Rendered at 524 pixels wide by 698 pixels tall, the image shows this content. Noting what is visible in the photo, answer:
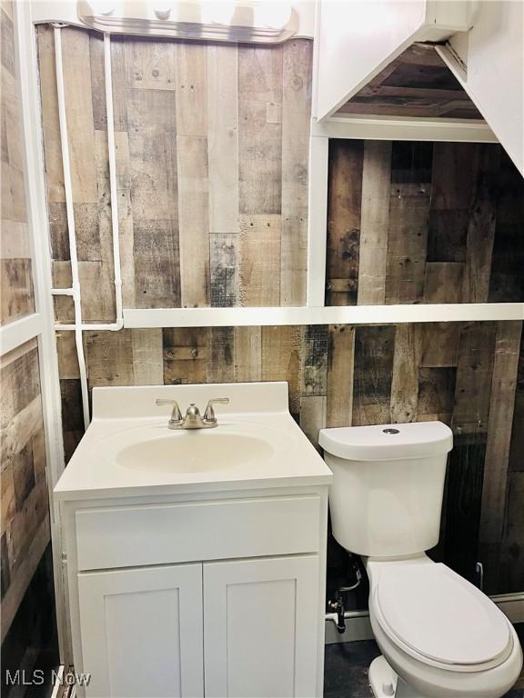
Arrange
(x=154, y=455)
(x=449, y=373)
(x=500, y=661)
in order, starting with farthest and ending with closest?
(x=449, y=373)
(x=154, y=455)
(x=500, y=661)

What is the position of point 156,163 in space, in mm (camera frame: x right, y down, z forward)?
(-328, -576, 1609)

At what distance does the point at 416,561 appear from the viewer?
69.0 inches

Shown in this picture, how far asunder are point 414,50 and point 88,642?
1.59 meters

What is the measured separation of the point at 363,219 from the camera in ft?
5.68

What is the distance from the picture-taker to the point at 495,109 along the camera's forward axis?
90 cm

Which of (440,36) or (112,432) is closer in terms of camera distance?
(440,36)

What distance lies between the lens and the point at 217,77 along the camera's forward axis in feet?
5.22

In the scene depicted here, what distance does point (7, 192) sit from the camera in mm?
1348

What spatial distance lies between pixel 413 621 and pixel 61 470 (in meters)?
1.16

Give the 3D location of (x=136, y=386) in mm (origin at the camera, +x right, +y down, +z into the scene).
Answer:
(-416, 125, 1714)

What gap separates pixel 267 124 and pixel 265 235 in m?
0.34

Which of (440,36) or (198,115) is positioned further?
(198,115)

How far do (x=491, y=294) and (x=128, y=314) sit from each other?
1254 mm

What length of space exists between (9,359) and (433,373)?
1.37 meters

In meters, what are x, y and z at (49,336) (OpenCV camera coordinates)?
(-0.67, -0.04, 1.64)

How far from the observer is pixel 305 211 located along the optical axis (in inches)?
67.2

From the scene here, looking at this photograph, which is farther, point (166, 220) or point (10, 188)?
point (166, 220)

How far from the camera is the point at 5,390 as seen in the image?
1284 millimetres

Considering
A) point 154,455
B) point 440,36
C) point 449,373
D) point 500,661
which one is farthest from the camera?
point 449,373

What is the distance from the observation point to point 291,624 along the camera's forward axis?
1398 millimetres

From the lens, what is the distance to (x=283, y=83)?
1.63 m

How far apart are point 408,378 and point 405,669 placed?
898mm
